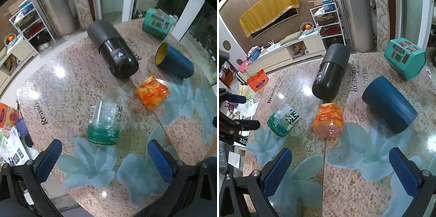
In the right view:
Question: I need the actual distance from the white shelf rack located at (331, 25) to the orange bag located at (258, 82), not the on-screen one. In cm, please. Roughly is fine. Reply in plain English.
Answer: The 3D distance between the white shelf rack located at (331, 25) and the orange bag located at (258, 82) comes to 122 cm.

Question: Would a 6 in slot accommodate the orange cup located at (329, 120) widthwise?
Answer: Yes

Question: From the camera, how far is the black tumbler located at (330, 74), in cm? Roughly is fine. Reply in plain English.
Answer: Looking through the camera, the black tumbler located at (330, 74) is about 27 cm away.

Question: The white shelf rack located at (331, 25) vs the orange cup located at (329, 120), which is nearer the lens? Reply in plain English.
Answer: In the comparison between the white shelf rack located at (331, 25) and the orange cup located at (329, 120), the closer to the camera is the orange cup.

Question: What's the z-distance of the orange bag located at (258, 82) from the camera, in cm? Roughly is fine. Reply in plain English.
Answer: The z-distance from the camera to the orange bag located at (258, 82) is 71 cm.

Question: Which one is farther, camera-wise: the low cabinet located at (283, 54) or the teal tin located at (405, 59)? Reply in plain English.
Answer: Comparing the low cabinet located at (283, 54) with the teal tin located at (405, 59), the object at greater depth is the low cabinet.

